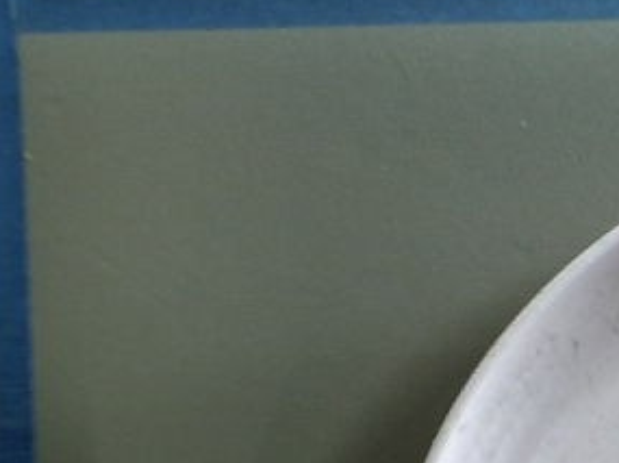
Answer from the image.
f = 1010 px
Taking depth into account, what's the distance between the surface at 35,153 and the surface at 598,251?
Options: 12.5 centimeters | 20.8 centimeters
12.5 centimeters
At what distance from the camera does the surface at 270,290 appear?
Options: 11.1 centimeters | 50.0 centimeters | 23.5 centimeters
23.5 centimeters
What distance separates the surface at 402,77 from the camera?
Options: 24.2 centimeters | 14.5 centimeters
24.2 centimeters
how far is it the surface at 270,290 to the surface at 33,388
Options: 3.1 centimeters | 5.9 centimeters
5.9 centimeters
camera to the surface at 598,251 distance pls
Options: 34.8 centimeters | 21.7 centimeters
21.7 centimeters
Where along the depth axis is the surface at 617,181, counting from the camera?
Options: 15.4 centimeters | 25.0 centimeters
25.0 centimeters
